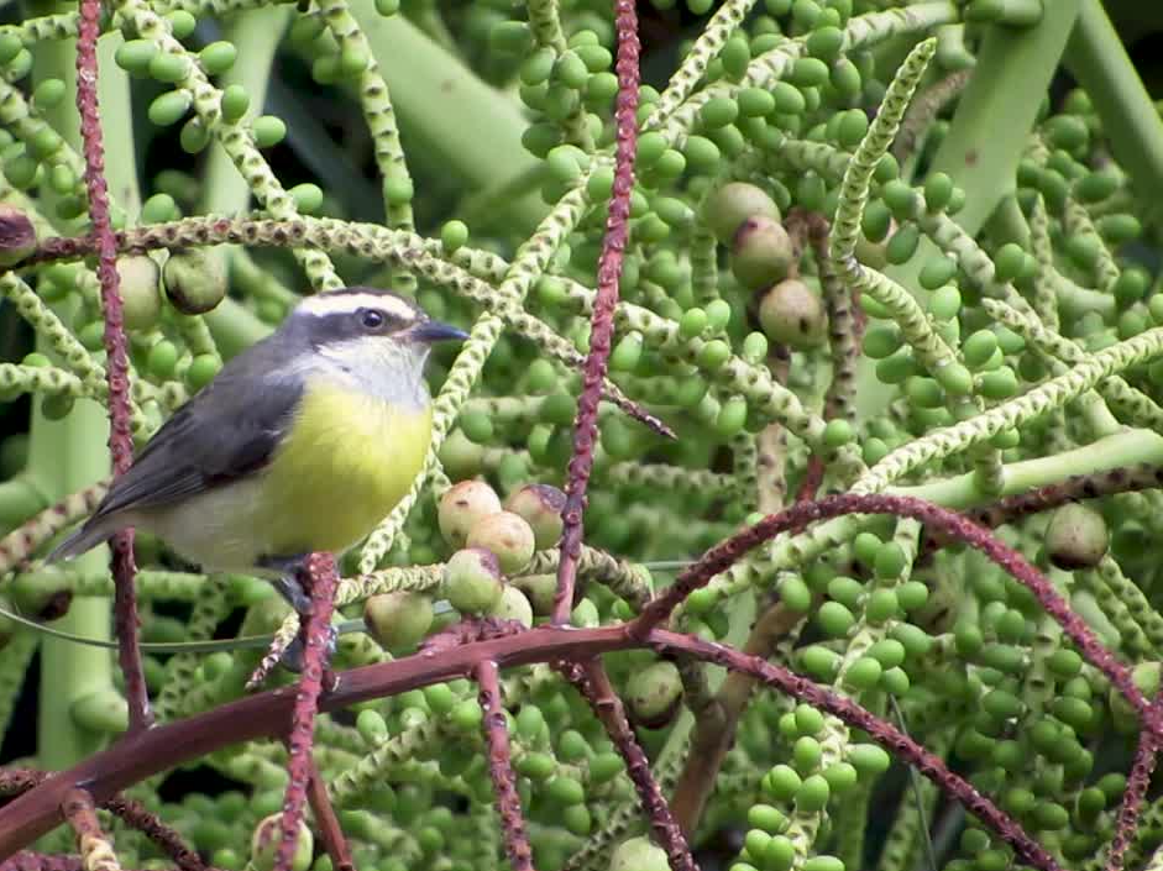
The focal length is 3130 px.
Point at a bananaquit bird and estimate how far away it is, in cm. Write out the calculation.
Position in the image: (286, 444)
Edge pixels: (51, 561), (452, 326)
Span in the image = sqrt((452 - 51)^2 + (561 - 326)^2) = 465 px
Physical span ≈ 10.4 cm
Distance = focal length * physical span / span in the image = 3130 * 10.4 / 465 = 70.0 cm
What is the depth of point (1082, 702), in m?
0.636
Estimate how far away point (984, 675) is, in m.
0.657
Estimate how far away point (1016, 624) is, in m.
0.648
